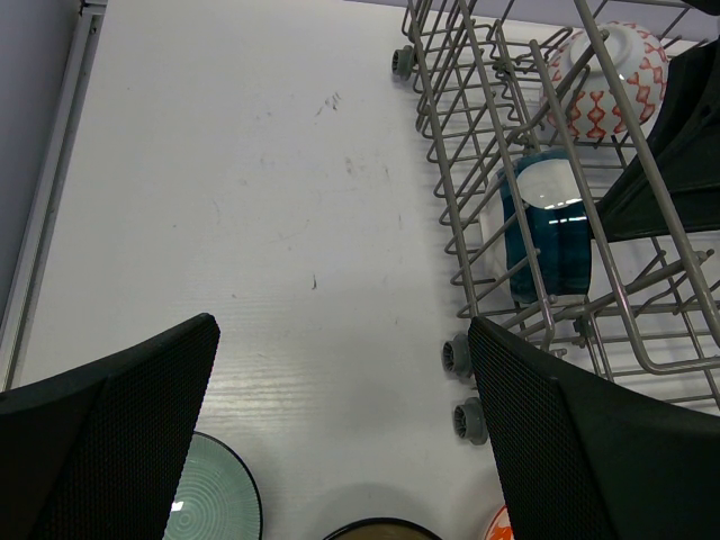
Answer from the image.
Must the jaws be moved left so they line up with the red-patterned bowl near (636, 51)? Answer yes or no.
no
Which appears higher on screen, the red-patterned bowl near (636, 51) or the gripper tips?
the red-patterned bowl near (636, 51)
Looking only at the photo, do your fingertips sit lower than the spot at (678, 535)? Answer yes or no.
no
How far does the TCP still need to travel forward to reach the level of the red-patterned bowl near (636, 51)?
32.5 cm
